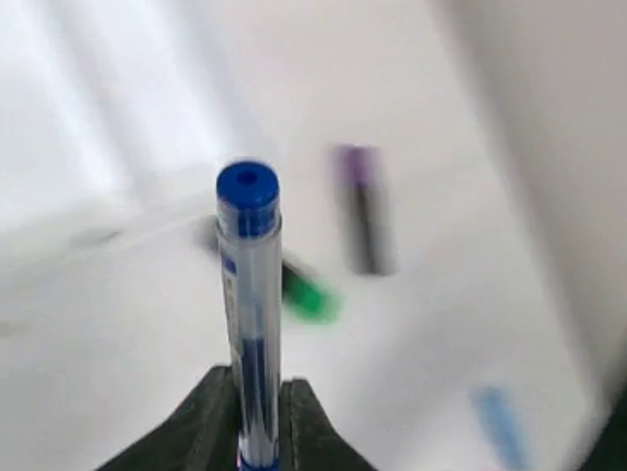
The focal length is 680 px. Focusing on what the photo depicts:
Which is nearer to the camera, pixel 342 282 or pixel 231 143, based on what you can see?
pixel 231 143

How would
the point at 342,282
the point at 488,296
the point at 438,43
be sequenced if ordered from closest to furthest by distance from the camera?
the point at 342,282 < the point at 488,296 < the point at 438,43

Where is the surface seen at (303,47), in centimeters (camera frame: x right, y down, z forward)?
(-0.9, -14.7, 55.1)

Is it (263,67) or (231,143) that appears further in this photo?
(263,67)

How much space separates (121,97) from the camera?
1.380ft

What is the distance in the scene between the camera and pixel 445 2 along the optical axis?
716 millimetres

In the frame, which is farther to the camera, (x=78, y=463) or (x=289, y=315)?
(x=289, y=315)

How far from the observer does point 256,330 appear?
0.373 feet

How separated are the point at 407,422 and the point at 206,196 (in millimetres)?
238

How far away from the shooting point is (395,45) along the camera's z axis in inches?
25.05

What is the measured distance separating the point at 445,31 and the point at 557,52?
12.6 centimetres

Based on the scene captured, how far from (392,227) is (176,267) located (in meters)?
0.215

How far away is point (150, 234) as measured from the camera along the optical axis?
413 millimetres

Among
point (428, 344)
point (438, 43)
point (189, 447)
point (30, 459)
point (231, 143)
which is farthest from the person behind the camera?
point (438, 43)

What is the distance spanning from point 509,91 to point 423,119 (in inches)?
7.50

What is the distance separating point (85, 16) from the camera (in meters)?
0.419

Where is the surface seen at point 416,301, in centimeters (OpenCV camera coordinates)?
(8.6, 5.6, 56.9)

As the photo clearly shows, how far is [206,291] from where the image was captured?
43.0 cm

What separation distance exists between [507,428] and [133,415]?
0.372 m

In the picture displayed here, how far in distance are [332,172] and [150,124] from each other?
0.160 meters

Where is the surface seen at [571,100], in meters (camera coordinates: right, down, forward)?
(0.270, -0.140, 0.737)

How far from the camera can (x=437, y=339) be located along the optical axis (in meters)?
0.575

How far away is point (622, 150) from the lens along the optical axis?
2.350ft
